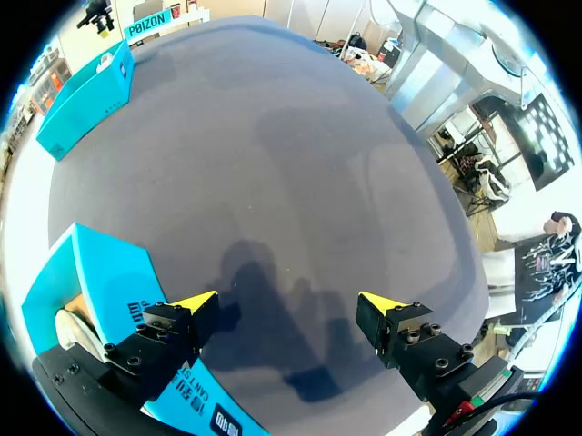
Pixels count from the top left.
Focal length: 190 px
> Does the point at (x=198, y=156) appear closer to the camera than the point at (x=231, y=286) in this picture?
nope
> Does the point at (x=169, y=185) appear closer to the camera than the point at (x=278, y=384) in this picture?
nope
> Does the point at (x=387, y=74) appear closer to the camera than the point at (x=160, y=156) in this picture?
nope
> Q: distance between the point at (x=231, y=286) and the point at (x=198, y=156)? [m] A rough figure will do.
0.21m
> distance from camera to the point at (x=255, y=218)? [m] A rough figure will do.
0.26m
